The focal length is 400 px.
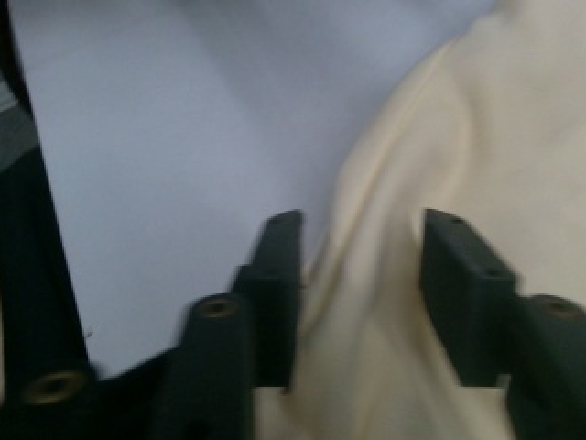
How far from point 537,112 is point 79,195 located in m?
0.193

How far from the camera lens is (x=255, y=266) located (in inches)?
3.16

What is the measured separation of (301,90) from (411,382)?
0.450 ft

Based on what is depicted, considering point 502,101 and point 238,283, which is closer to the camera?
point 238,283

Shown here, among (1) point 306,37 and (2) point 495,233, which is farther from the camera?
(1) point 306,37

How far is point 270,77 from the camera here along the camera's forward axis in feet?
0.630

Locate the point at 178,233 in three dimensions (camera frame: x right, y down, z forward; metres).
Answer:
(-0.047, 0.006, 0.168)

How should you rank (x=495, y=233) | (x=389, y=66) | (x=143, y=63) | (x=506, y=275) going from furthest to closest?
(x=143, y=63), (x=389, y=66), (x=495, y=233), (x=506, y=275)

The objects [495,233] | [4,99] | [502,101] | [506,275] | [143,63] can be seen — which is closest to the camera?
[506,275]

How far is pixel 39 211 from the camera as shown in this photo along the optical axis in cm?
26.7

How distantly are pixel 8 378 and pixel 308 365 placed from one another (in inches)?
7.91

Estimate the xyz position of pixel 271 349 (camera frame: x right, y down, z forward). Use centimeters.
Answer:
(-0.4, 2.5, 7.7)

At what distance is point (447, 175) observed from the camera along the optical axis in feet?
0.440

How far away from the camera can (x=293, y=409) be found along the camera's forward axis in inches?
4.19

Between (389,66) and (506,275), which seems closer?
(506,275)

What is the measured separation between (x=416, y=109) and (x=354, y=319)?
0.091 m

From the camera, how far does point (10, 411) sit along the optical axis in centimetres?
5.5

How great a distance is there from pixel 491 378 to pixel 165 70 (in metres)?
0.196

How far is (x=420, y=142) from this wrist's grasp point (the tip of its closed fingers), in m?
0.056

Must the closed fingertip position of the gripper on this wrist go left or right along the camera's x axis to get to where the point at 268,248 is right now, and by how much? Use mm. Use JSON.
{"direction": "left", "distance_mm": 23}

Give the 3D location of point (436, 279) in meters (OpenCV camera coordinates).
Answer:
(0.033, 0.014, 0.089)

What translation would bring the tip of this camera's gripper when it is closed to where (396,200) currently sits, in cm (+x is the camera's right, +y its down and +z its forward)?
(1.7, -1.3, 2.1)

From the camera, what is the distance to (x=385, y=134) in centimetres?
14.7

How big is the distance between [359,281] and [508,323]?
0.173 feet

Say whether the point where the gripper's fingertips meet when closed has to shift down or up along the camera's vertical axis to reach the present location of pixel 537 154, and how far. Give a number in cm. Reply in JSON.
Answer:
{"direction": "up", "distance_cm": 2.9}

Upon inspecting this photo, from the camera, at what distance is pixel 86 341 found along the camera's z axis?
0.157 metres

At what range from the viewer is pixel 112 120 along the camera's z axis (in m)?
0.197
